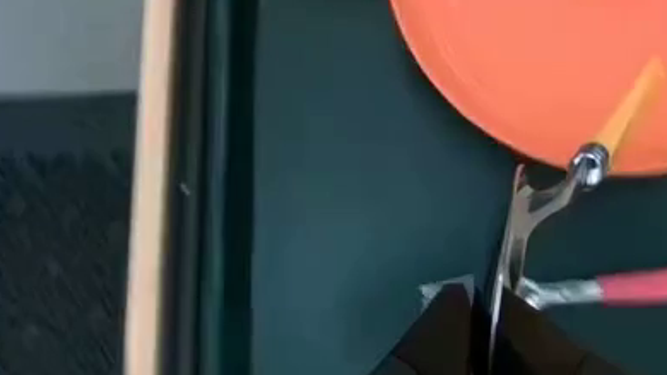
1. What's the camera's distance to pixel [344, 29] (m)? Answer in a sentence.
The photo places pixel [344, 29] at a depth of 0.352 meters.
2. Find which of pixel [664, 254] and pixel [330, 7] lies farther from the camera. Answer in a sentence.
Of pixel [664, 254] and pixel [330, 7], the one sitting further away is pixel [330, 7].
3. Depth reading at pixel [597, 291] (m)? Answer in a sentence.
The estimated depth of pixel [597, 291] from the camera is 0.291 meters.
4. Checking: how far is pixel [572, 89] from my camera right now (m)? Answer in a sentence.
The estimated depth of pixel [572, 89] from the camera is 0.306 meters.
5. How far is it from pixel [457, 201] over to pixel [572, 89] (m)? Answer in a sentence.
The real-world distance between pixel [457, 201] and pixel [572, 89] is approximately 0.093 meters.
